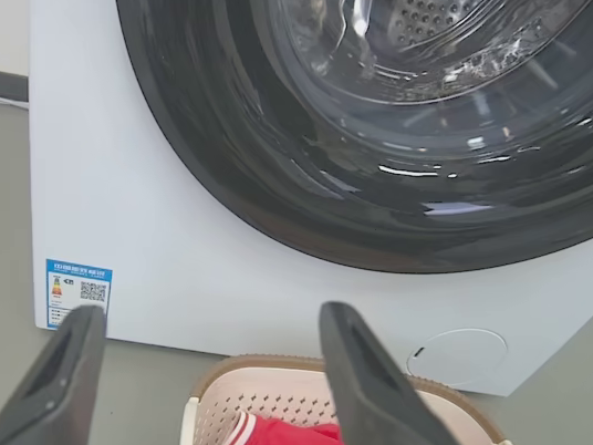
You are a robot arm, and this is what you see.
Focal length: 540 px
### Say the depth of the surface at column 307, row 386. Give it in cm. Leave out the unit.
56.5

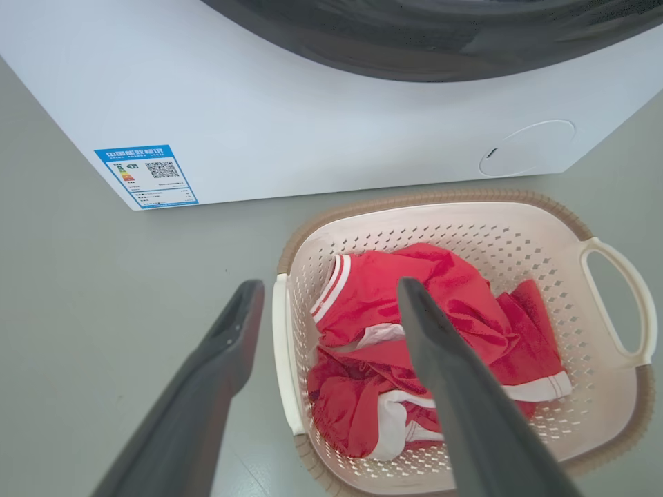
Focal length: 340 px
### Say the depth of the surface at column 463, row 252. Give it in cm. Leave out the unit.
40.1

